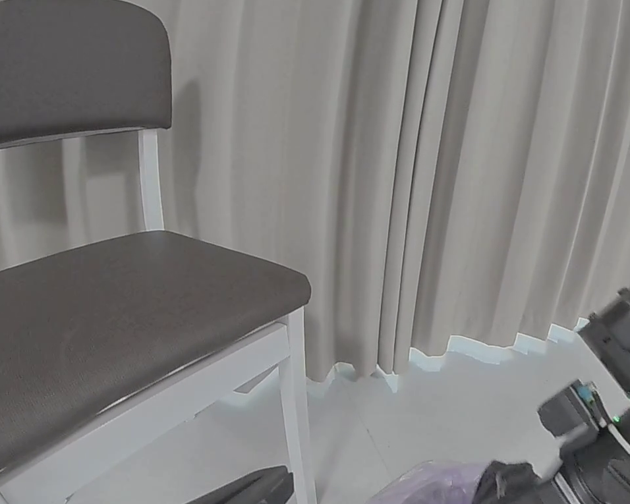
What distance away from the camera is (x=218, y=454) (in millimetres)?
654

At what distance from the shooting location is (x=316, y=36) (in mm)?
627

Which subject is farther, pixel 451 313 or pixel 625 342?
pixel 451 313

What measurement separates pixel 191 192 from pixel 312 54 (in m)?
0.356

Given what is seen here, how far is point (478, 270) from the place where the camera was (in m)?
0.900

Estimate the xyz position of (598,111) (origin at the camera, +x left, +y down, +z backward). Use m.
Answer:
(-0.782, -0.462, -0.746)

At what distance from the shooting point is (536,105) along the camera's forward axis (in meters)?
0.755

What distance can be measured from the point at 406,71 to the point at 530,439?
34.33 inches

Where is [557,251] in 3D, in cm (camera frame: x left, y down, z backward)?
(-74.1, -2.3, -88.0)

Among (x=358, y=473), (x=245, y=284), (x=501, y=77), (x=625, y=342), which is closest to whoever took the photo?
(x=625, y=342)

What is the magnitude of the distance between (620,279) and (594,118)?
2.458ft

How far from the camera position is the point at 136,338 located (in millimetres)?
263

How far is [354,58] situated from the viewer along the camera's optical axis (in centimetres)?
70.2

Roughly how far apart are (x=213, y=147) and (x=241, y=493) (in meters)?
0.656

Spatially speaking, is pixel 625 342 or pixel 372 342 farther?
pixel 372 342

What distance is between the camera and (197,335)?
0.932ft

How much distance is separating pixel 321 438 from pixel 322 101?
0.689 metres

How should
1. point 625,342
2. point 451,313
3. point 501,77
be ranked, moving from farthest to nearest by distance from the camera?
1. point 451,313
2. point 501,77
3. point 625,342

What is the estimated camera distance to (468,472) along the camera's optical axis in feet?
1.060

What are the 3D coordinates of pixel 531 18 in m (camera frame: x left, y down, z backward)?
(-0.495, -0.639, -0.682)

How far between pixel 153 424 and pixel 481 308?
3.088ft

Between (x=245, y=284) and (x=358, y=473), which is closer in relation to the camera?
(x=245, y=284)

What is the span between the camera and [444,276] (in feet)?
2.787
